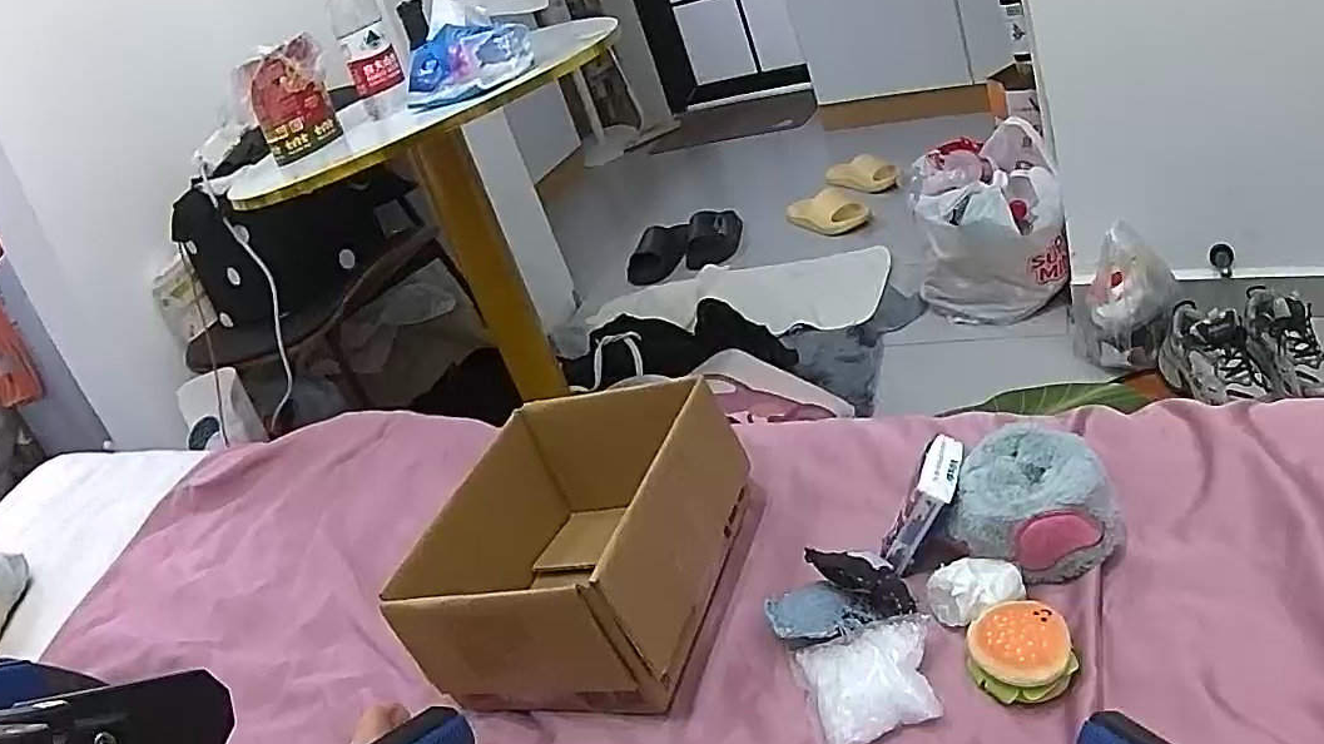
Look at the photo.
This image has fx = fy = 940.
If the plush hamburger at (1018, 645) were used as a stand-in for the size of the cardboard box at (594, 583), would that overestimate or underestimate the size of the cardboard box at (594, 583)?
Underestimate.
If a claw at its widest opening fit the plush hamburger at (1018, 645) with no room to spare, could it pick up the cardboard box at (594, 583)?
No.
